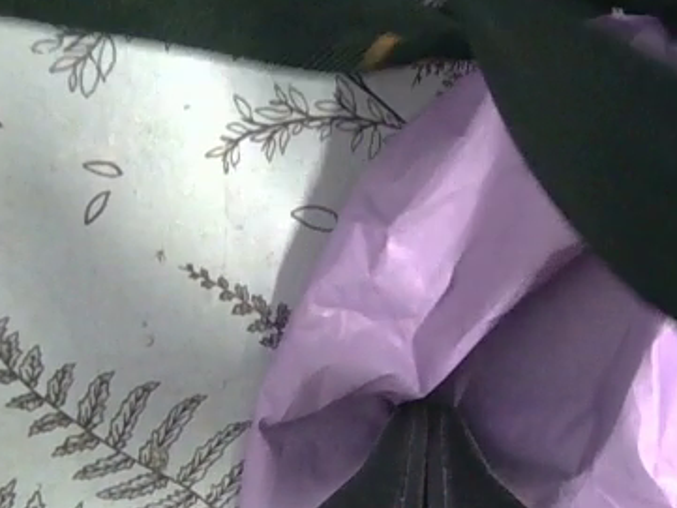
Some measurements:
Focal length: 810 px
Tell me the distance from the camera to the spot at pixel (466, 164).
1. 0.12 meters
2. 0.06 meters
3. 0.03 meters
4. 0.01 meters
1
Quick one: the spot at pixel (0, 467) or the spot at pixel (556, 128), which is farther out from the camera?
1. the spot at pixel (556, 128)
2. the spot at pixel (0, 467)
2
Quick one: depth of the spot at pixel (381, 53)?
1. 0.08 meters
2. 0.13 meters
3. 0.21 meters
2
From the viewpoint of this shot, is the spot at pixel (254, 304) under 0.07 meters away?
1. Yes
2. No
2
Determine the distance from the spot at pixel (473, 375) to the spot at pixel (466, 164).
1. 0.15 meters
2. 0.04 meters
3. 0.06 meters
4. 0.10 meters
2
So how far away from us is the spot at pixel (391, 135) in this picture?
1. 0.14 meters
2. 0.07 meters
1
